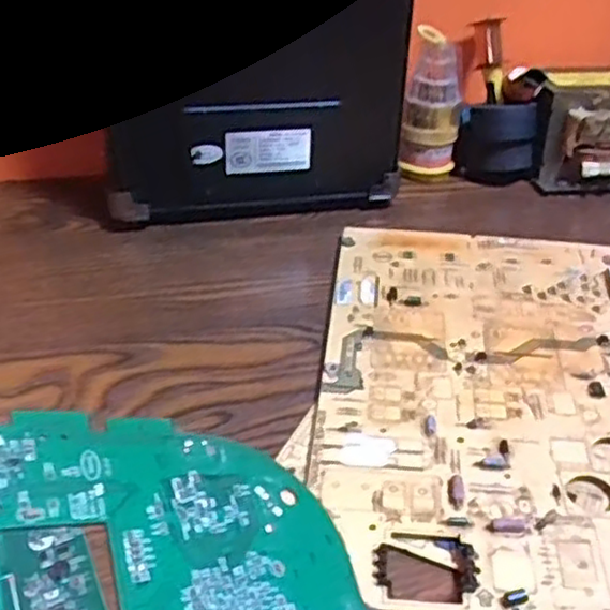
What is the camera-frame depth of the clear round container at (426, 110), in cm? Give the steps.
Edges: (437, 29), (418, 177)
Physical span parallel to the image plane ≈ 12.1 cm
Apparent span = √((437 − 418)² + (177 − 29)²) = 149 px
Focal length ≈ 780 px
Distance from the camera = focal length × physical span ÷ apparent span = 780 × 12.1 ÷ 149 = 63.3 cm
